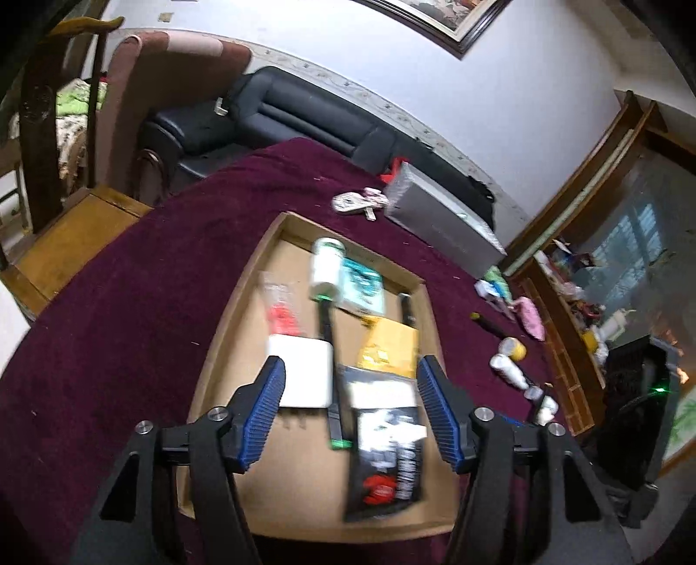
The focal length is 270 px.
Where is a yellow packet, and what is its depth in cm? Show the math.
Position in the image: (389, 347)
Edge pixels: (362, 343), (418, 350)
Apparent size = sqrt((418 - 362)**2 + (350 - 343)**2) = 56 px
True size ~ 5.7 cm
Depth = focal length * true size / apparent size = 270 * 5.7 / 56 = 27.5 cm
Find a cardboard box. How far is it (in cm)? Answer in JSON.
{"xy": [226, 326], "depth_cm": 16.0}
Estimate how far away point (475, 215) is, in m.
0.666
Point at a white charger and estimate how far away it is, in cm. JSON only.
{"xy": [302, 374], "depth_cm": 17.1}
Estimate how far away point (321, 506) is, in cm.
14.1
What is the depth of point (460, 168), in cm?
152.7
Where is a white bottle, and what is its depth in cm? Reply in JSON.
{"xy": [326, 269], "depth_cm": 26.5}
